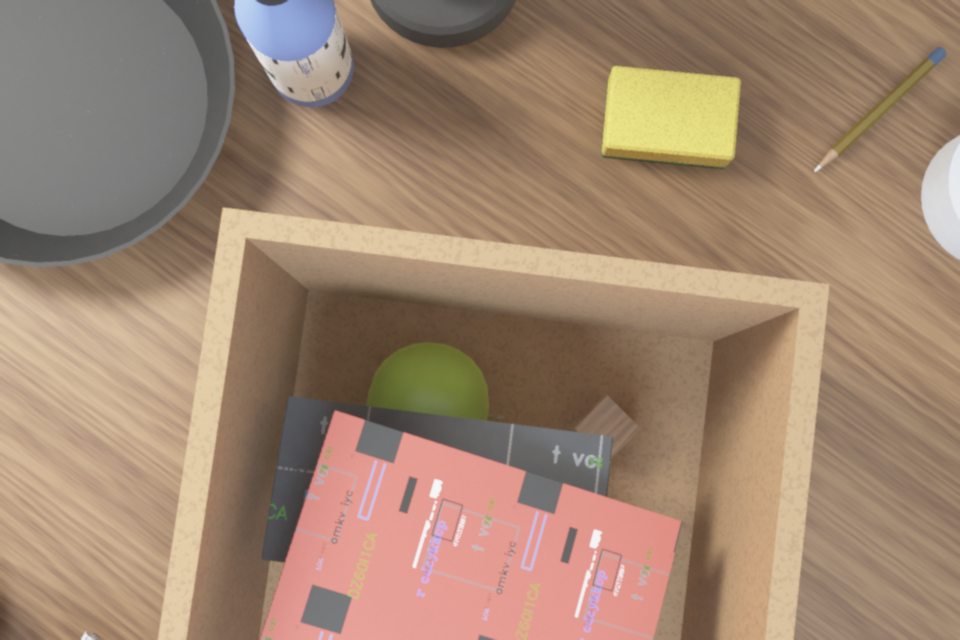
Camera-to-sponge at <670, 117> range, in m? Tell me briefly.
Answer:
Around 0.785 meters.
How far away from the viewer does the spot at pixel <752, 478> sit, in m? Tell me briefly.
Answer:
Depth: 0.638 meters.
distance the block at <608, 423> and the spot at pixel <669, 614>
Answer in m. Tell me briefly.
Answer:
Best guess: 0.135 meters.
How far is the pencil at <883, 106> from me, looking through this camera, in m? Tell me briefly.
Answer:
Estimated at 0.811 meters.
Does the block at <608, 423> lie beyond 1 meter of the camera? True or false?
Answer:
False
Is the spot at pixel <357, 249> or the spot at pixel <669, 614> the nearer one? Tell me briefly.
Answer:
Looks like the spot at pixel <357, 249>.
